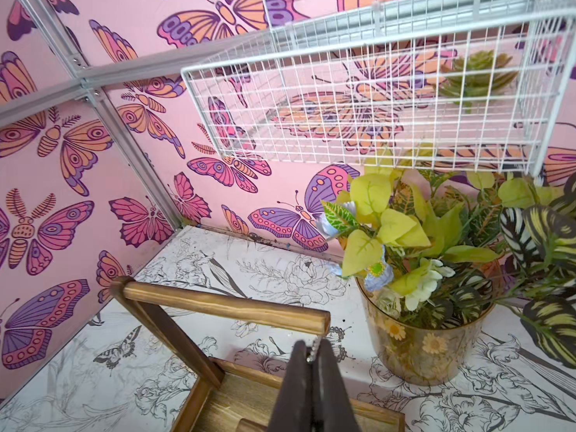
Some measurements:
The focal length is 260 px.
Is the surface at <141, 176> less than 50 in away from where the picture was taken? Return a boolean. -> true
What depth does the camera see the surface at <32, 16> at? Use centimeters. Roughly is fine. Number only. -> 54
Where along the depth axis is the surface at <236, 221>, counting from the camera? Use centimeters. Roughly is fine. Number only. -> 71
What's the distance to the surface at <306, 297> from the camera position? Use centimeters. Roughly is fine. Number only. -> 51
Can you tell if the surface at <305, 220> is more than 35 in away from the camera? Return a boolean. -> false
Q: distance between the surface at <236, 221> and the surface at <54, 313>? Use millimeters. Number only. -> 435
